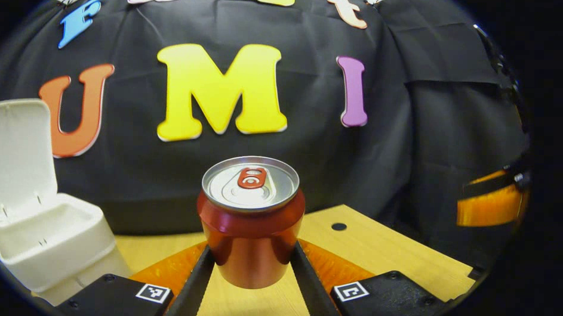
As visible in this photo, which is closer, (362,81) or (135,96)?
(135,96)

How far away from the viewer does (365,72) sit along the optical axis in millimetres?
595

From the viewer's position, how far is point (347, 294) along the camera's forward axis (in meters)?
0.061

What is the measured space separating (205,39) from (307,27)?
357mm

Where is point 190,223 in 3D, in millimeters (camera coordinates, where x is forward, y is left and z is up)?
(491, 265, -222)

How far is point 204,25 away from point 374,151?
0.774m

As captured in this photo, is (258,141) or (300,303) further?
(258,141)

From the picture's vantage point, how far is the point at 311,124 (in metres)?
0.560

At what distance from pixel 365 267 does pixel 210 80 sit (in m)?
0.685

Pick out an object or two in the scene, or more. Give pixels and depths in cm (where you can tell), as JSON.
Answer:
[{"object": "garbage bin", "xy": [54, 258]}, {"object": "small square code tags", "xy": [153, 293], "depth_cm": 5.0}, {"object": "pop can", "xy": [251, 225], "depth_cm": 8.7}]

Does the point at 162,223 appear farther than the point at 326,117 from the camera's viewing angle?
No

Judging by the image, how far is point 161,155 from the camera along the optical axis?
41.1 centimetres

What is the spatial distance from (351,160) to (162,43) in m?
0.754

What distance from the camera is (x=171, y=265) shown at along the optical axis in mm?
87

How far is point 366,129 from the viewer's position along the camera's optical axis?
66.2 centimetres

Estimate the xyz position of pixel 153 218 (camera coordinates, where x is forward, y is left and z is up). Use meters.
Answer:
(0.431, 0.360, -0.197)

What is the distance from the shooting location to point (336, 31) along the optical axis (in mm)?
530

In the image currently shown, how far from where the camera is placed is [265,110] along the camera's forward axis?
0.514 m
